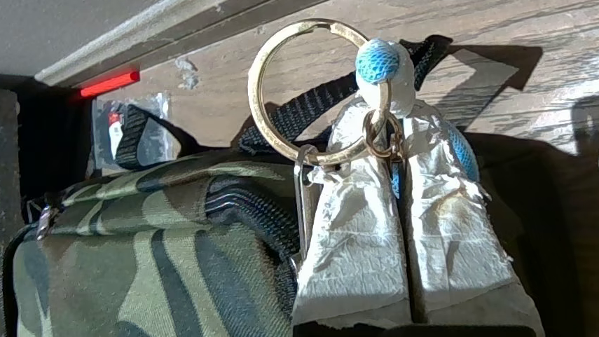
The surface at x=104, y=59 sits fifty centimetres from the camera.
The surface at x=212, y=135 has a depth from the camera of forty-six centimetres.
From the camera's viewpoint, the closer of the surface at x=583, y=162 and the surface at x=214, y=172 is the surface at x=214, y=172.
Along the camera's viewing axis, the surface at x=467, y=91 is twenty-five centimetres out.
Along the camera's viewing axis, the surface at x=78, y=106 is seventy-two centimetres out.
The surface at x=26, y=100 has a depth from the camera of sixty-six centimetres.
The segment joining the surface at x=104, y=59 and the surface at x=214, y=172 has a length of thirty-nine centimetres.
